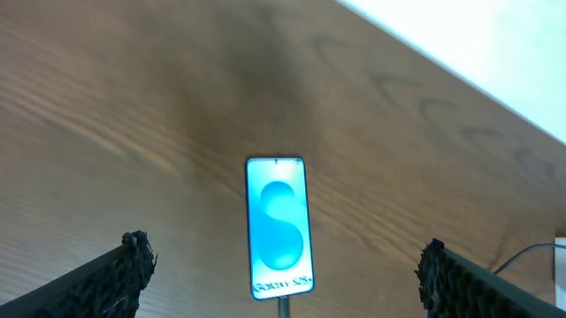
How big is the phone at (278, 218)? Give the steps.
True span ≈ 15.7 cm
Edge pixels: (276, 157), (282, 295)
Apparent span = √((282 − 276)² + (295 − 157)²) = 138 px
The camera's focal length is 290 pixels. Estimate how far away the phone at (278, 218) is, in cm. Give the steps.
Depth = focal length × true span / apparent span = 290 × 15.7 / 138 = 33.0 cm
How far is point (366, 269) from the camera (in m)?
0.371
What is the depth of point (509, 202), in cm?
50.1
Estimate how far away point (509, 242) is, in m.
0.480
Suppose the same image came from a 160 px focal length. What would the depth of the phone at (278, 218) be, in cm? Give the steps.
Depth = focal length × true span / apparent span = 160 × 15.7 / 138 = 18.2 cm
